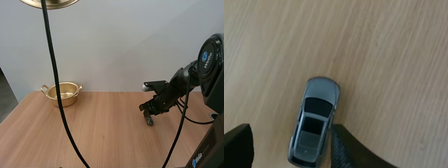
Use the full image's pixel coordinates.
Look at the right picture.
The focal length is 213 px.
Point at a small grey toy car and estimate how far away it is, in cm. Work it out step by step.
Pixel: (314, 122)
Opposite edges: (302, 167), (325, 77)
Size in pixels = sqrt((325 - 302)^2 + (167 - 77)^2) = 93 px
Physical size: about 6.5 cm
Distance from the camera = focal length * physical size / size in pixels = 213 * 6.5 / 93 = 14.9 cm
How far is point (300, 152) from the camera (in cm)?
14.5
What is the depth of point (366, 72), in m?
0.170
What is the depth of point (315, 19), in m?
0.181
